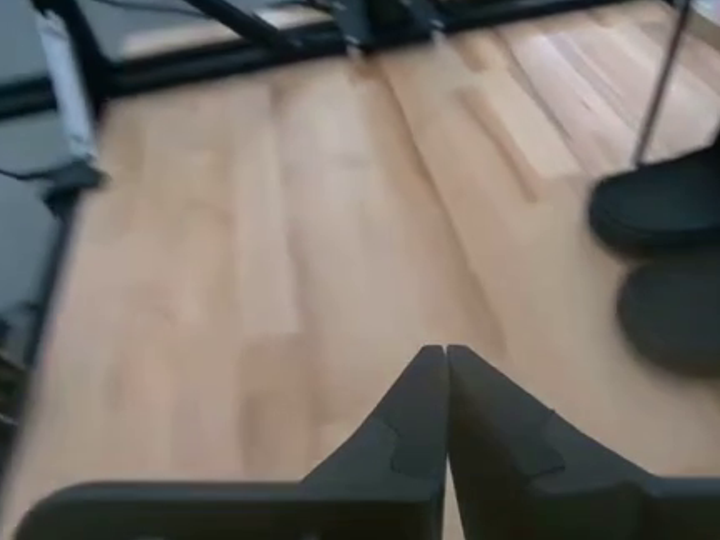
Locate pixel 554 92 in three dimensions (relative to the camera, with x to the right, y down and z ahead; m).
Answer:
(0.209, -0.191, 0.565)

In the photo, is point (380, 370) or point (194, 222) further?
point (194, 222)

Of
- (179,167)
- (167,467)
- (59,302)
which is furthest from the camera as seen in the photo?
(179,167)

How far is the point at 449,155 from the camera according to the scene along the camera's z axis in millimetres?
517

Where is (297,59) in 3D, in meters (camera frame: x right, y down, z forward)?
(-0.077, -0.265, 0.684)

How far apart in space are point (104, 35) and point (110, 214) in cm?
32.2

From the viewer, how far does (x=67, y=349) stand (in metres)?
0.43

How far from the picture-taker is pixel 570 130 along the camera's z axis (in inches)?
20.39

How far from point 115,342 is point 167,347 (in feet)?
0.14

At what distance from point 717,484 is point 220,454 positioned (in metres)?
0.35

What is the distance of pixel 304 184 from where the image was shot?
522 millimetres

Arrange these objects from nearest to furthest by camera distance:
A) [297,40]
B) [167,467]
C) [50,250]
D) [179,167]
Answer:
[167,467] → [50,250] → [179,167] → [297,40]

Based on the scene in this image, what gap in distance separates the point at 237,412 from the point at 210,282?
0.13 meters

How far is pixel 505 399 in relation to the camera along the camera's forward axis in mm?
78

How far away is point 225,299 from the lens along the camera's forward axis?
0.44 m

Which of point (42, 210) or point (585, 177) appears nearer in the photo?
point (585, 177)

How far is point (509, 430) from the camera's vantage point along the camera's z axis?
0.223ft

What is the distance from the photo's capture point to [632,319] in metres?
0.34

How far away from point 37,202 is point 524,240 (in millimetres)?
493

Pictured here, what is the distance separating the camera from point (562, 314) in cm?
37.7

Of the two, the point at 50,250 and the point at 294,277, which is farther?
the point at 50,250

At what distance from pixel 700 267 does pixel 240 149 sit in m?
0.44

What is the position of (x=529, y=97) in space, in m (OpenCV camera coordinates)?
(0.182, -0.185, 0.565)
